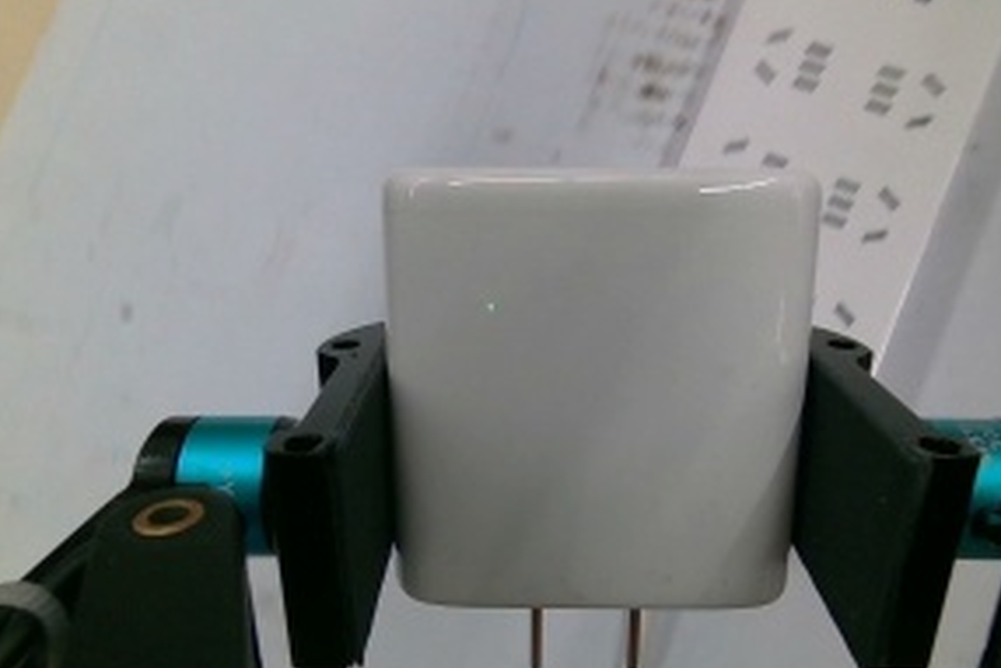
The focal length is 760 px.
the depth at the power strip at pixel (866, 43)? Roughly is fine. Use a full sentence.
Seen from the camera, the power strip at pixel (866, 43) lies at a depth of 26 centimeters.
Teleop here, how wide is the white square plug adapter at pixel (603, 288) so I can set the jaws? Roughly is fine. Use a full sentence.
Side to side, the width of the white square plug adapter at pixel (603, 288) is about 5 centimeters.
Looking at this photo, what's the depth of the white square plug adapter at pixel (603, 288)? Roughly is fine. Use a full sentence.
Measured from the camera, the white square plug adapter at pixel (603, 288) is 8 centimeters away.
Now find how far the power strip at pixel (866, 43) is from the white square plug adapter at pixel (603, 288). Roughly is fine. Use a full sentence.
The white square plug adapter at pixel (603, 288) and the power strip at pixel (866, 43) are 23 centimeters apart.
